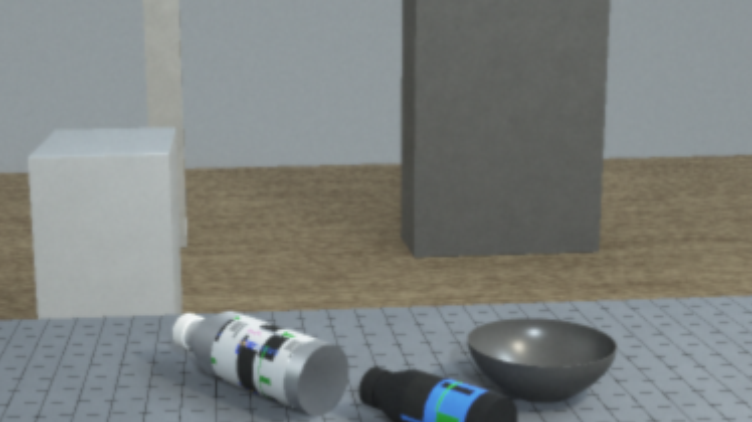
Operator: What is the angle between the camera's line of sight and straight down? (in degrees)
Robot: 77
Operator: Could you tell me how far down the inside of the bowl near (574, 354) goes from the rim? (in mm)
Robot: 37
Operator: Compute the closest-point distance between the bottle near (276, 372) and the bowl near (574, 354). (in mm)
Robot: 97
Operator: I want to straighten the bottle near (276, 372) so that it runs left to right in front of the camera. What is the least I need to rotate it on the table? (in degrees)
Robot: 42
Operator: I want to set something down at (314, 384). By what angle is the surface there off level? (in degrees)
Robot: 90
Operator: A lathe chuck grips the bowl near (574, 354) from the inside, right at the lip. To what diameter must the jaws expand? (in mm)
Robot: 114
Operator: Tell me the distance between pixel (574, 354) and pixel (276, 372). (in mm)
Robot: 253
